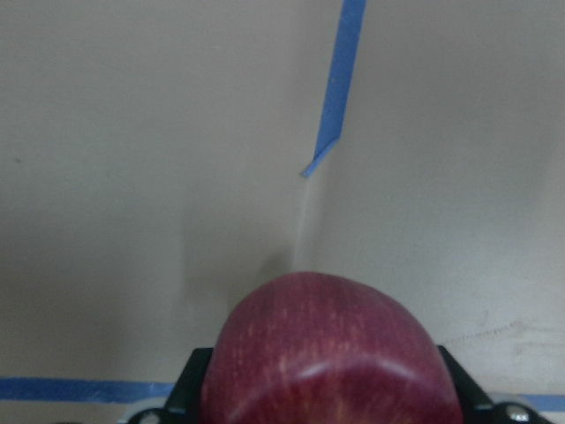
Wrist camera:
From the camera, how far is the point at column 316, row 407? 11.7 cm
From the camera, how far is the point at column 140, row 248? 15.3 cm
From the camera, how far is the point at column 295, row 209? 16.3 cm
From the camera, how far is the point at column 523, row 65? 17.4 cm
